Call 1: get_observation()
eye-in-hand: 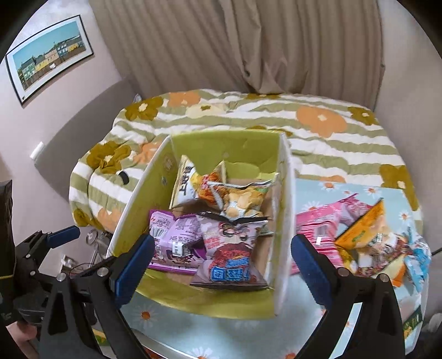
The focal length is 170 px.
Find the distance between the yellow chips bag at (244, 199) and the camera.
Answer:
about 10.9 in
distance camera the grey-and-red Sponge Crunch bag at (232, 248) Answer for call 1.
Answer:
about 8.7 in
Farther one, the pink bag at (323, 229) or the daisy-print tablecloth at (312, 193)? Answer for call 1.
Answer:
the daisy-print tablecloth
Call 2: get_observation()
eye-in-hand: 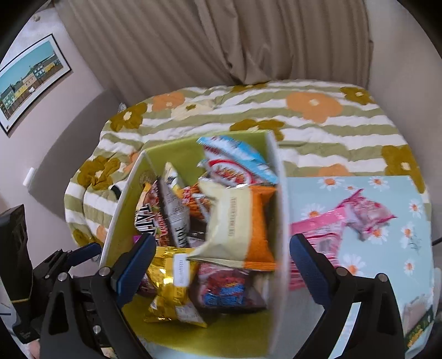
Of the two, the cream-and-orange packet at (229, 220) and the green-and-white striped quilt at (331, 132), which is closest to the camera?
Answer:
the cream-and-orange packet
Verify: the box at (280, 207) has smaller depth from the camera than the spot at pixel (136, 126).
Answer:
yes
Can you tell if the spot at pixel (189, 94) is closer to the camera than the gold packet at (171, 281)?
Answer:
no
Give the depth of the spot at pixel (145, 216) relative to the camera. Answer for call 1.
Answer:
about 12.2 in
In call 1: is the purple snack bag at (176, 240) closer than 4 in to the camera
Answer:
no
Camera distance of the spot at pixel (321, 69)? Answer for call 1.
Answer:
about 34.0 in
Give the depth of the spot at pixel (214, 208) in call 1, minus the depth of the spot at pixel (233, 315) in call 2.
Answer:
3.6 in
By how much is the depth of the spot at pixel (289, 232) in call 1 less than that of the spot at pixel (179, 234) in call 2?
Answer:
1.5 in
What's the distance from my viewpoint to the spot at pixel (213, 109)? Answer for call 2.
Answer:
about 34.6 in
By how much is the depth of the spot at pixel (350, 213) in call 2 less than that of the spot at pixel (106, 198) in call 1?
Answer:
19.3 in
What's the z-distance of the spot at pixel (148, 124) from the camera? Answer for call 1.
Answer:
about 38.8 in
